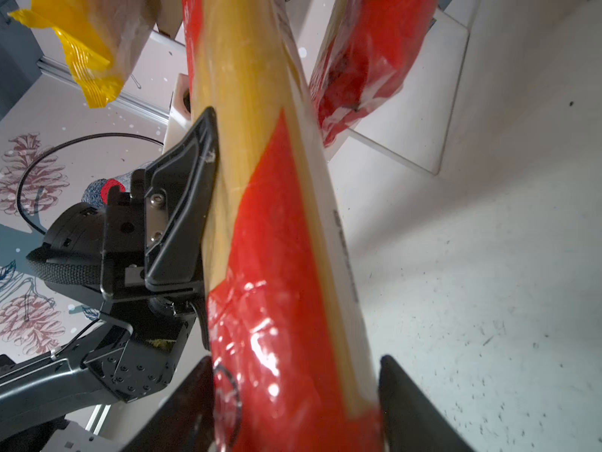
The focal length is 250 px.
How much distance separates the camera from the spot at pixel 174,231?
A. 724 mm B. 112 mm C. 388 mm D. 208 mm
B
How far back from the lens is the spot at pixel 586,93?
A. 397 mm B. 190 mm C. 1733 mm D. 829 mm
B
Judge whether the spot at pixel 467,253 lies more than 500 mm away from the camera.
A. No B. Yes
A
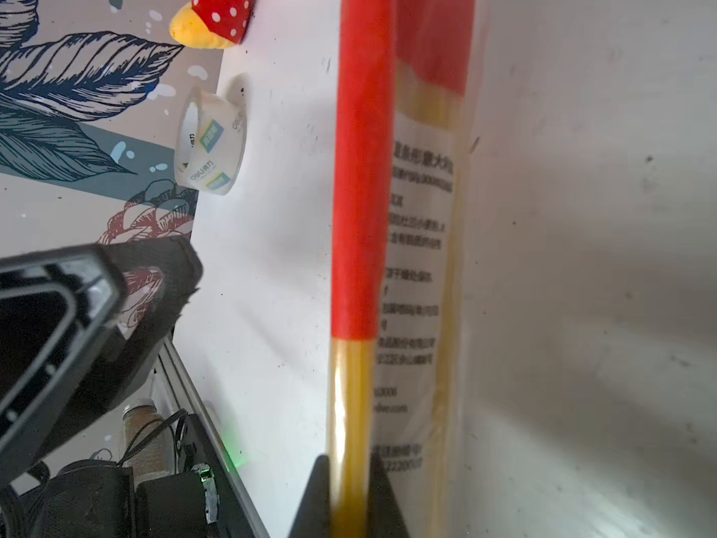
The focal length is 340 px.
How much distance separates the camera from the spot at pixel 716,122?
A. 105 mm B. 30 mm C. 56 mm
A
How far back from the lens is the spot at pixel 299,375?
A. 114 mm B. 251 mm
B
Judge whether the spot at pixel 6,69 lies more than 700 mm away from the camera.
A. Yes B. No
B
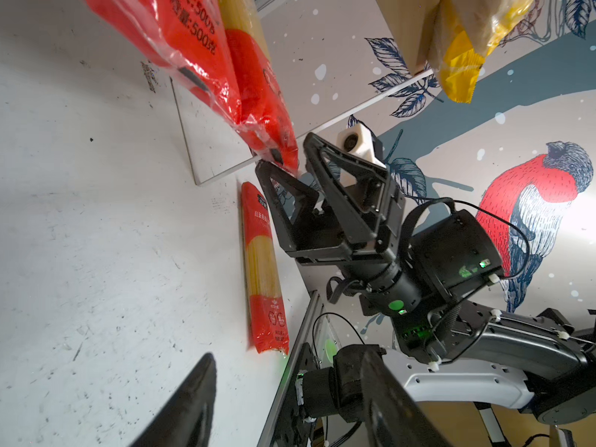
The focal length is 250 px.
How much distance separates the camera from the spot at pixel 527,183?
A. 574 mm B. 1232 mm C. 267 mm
A
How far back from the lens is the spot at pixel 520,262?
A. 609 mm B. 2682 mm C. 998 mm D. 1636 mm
A
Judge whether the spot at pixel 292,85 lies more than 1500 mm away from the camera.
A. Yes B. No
B
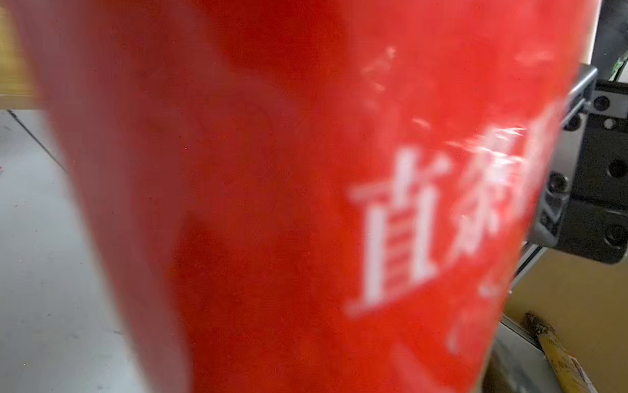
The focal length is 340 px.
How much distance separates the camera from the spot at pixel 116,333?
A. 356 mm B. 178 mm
A
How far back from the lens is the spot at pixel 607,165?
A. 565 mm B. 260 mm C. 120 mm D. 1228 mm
C
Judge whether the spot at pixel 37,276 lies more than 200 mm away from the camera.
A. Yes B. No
A
